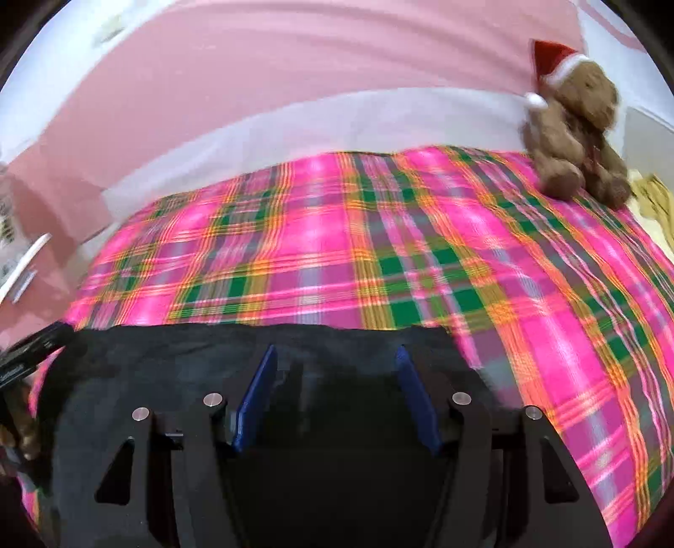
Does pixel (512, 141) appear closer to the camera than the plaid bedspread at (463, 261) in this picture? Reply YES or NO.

NO.

